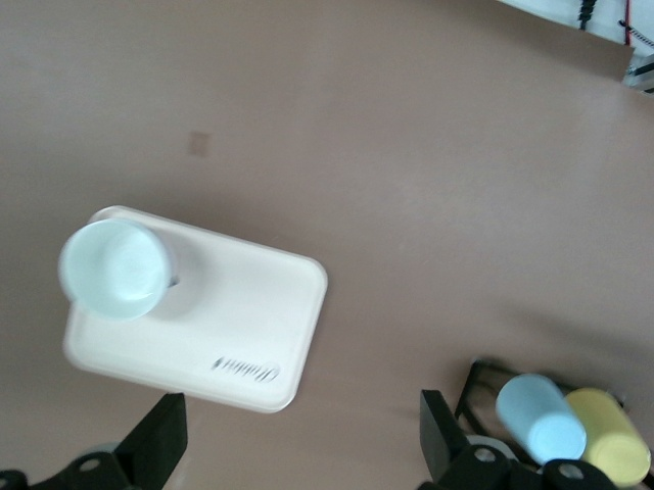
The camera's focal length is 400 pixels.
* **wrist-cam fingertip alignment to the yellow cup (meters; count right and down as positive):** [0.320, 0.177]
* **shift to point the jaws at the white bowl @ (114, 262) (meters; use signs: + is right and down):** [-0.256, -0.017]
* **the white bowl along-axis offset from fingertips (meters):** 0.324
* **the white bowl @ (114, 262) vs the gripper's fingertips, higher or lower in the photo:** higher
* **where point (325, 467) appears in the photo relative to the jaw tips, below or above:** below
